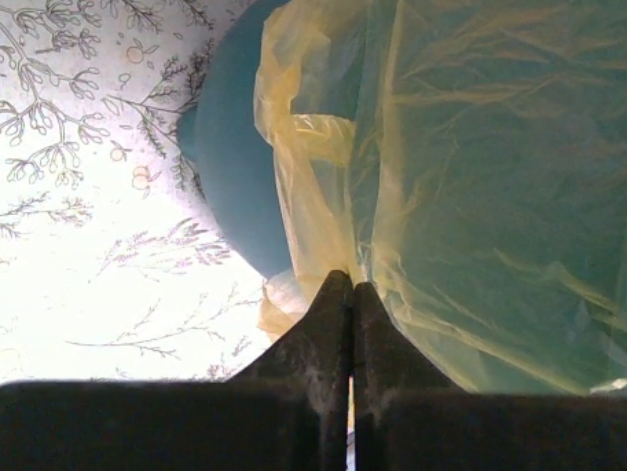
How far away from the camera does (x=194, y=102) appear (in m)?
0.328

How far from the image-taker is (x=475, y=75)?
0.135m

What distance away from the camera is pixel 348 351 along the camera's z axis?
0.324 feet

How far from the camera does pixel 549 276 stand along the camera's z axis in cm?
12.3

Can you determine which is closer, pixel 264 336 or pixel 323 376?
pixel 323 376

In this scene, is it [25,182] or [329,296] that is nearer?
[329,296]

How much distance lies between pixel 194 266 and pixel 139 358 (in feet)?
0.217

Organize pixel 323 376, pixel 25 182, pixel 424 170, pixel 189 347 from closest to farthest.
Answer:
pixel 323 376
pixel 424 170
pixel 25 182
pixel 189 347

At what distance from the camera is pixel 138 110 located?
0.308 meters

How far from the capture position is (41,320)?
0.991 ft

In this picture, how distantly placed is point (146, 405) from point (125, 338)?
12.64 inches

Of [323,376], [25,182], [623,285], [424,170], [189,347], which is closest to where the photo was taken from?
[323,376]

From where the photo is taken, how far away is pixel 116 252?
1.047 ft

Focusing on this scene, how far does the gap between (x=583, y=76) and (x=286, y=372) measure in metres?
0.096

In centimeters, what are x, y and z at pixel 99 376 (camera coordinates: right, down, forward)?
(-12.7, 8.4, 32.9)

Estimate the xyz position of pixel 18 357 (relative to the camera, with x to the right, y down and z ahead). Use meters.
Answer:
(-0.158, 0.065, 0.299)

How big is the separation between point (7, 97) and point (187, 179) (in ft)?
0.339

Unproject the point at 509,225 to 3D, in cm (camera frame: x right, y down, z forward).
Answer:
(4.8, -0.3, 12.8)

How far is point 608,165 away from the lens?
0.380ft

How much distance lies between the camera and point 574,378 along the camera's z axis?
119 mm

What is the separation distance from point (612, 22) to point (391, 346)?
0.296 ft

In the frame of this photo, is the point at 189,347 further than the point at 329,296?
Yes
